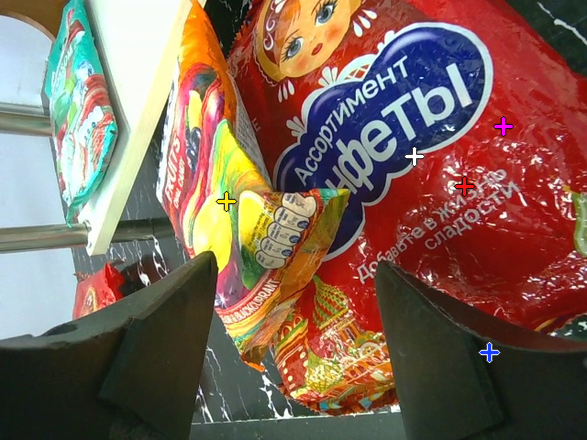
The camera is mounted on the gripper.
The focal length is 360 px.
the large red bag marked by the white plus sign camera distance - 0.136 m
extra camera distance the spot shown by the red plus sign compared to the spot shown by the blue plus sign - 0.064 m
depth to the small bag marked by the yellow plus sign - 0.146 m
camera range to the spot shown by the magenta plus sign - 0.117 m
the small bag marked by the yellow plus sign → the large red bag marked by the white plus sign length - 0.076 m
